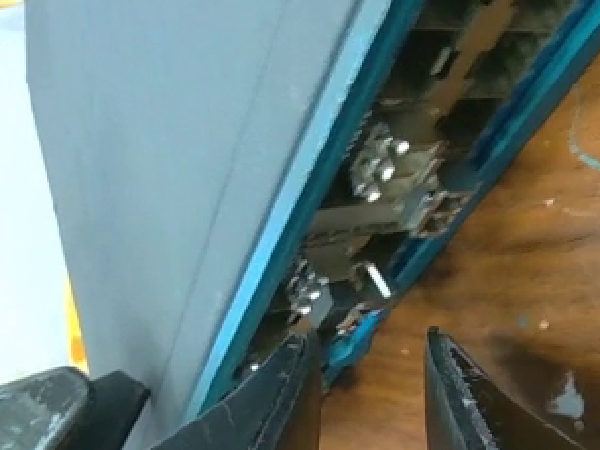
Q1. What's the depth of the spot at <359, 439> in this frame?
(a) 0.213 m
(b) 0.134 m
(c) 0.338 m
(d) 0.085 m
A1. a

Q2. Report the depth value at the spot at <248, 28>.
(a) 0.271 m
(b) 0.062 m
(c) 0.129 m
(d) 0.029 m
A2. c

Q3. Estimate how far from the lens the spot at <510, 260> is.
(a) 0.141 m
(b) 0.071 m
(c) 0.281 m
(d) 0.561 m
A3. a

Q4. In this image, which is closer: the spot at <16, 44> or the spot at <500, 193>?
(a) the spot at <16, 44>
(b) the spot at <500, 193>
A4. b

Q5. Does the spot at <360, 246> appear closer to the camera than the spot at <541, 52> in this picture?
(a) No
(b) Yes
A5. a

